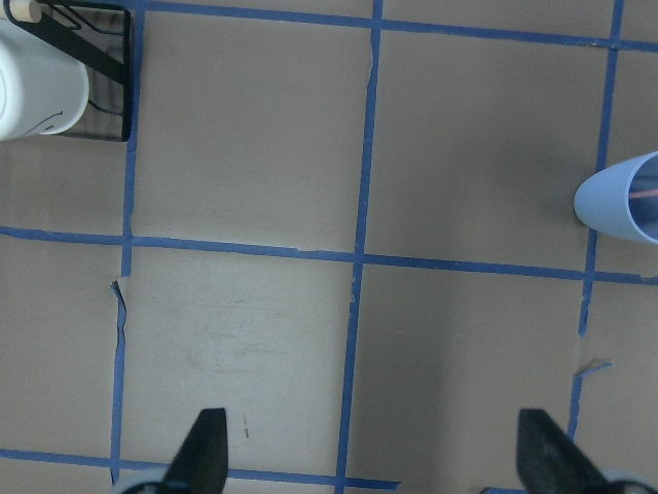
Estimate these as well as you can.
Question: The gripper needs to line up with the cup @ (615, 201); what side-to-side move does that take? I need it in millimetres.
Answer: Right by 226 millimetres.

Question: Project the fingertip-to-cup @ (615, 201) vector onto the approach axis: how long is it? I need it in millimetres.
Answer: 254 millimetres.

